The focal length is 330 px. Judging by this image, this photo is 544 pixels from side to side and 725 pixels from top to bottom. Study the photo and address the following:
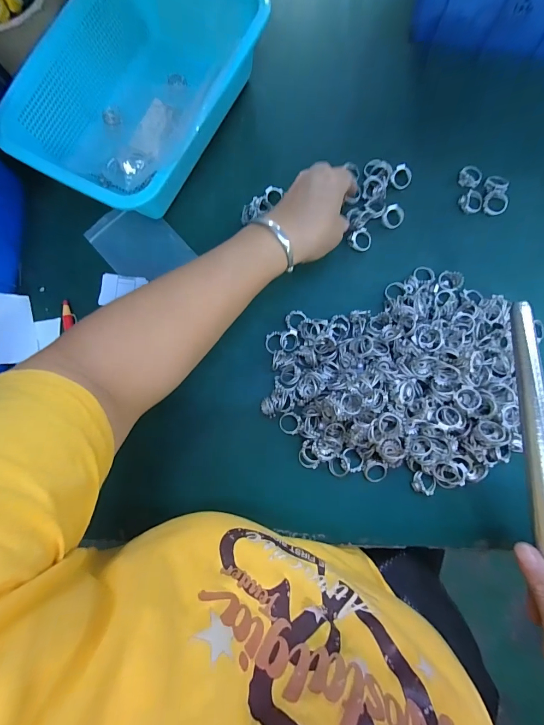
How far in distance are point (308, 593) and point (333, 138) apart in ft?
1.424

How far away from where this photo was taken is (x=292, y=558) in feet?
0.743

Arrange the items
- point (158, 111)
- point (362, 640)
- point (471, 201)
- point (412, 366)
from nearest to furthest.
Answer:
point (362, 640) < point (412, 366) < point (471, 201) < point (158, 111)

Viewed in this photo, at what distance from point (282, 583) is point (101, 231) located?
390 mm

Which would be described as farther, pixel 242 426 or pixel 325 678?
pixel 242 426

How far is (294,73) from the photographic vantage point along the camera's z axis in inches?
15.43

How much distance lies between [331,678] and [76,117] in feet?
1.756

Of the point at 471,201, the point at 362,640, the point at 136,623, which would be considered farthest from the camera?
the point at 471,201

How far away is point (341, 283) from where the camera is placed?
368 millimetres

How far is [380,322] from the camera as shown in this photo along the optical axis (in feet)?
1.100

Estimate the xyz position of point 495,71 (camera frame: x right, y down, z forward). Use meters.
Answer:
(0.257, -0.335, 0.381)

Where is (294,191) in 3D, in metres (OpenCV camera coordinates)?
(0.019, -0.142, 0.276)

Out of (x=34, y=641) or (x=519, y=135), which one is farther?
(x=519, y=135)

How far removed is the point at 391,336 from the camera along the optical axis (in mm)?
320

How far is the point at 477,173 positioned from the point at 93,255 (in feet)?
1.412

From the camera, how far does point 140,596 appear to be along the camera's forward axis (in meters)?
0.150

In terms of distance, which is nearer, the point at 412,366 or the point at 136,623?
the point at 136,623

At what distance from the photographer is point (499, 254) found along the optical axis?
0.352 metres

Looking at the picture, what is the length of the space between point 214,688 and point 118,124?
51.0 cm

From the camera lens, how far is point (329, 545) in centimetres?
31.3

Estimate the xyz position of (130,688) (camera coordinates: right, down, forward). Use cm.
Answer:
(-5.1, 11.7, 11.9)

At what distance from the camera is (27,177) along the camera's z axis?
386mm

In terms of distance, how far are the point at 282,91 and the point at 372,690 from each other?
533 millimetres
